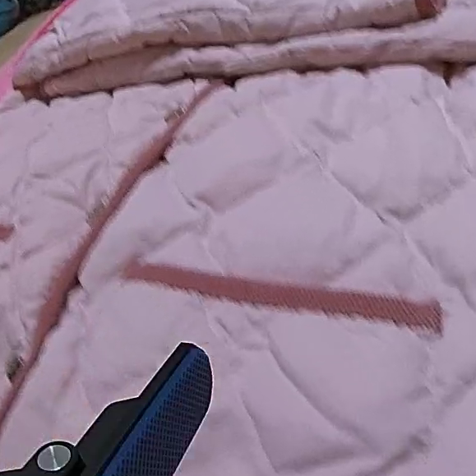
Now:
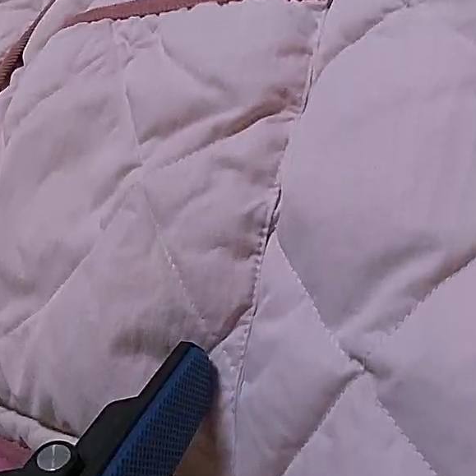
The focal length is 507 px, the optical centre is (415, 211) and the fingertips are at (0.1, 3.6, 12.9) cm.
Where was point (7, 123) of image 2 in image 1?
[88, 383]
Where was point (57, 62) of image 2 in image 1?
[143, 333]
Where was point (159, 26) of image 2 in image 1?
[264, 326]
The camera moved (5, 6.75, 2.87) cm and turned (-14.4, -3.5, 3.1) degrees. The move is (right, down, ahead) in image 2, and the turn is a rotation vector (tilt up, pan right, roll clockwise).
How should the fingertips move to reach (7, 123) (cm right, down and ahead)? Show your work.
In image 1: (88, 383)
Lens distortion: too large to triangulate
Depth ≈ 15.3 cm
Right of the camera ≈ -16.5 cm
Down from the camera ≈ -3.6 cm
Offset = (right, down, depth) − fingertips = (-16.5, -3.6, 15.3) − (0.1, 3.6, 12.9) = (-16.6, -7.2, 2.4) cm
Is that point where the fingertips would close? no
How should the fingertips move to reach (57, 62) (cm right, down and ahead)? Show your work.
In image 1: (143, 333)
Lens distortion: too large to triangulate
Depth ≈ 16.6 cm
Right of the camera ≈ -15.0 cm
Down from the camera ≈ -6.2 cm
Offset = (right, down, depth) − fingertips = (-15.0, -6.2, 16.6) − (0.1, 3.6, 12.9) = (-15.1, -9.8, 3.7) cm
Is that point where the fingertips would close? no
